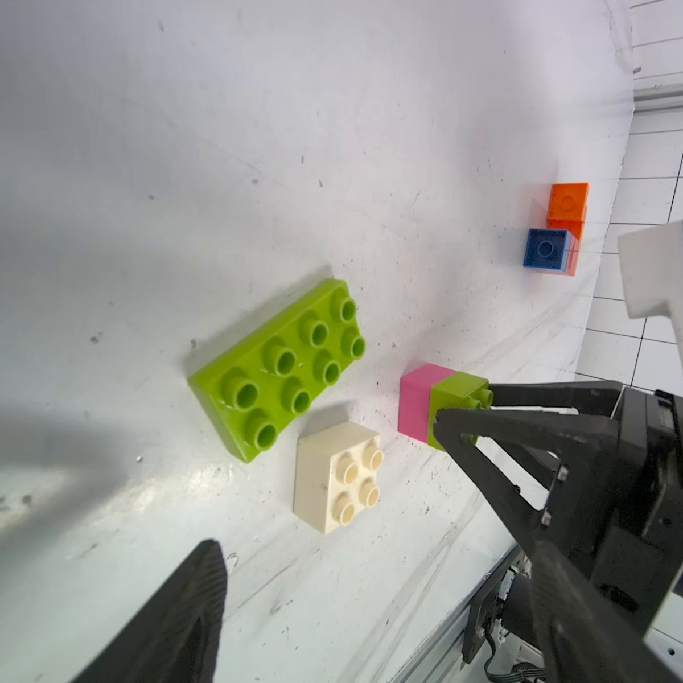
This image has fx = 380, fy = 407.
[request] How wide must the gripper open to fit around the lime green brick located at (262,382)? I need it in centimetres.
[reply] 3.0 cm
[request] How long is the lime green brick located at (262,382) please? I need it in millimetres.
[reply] 64 mm
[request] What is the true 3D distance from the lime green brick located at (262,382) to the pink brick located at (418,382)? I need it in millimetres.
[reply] 103 mm
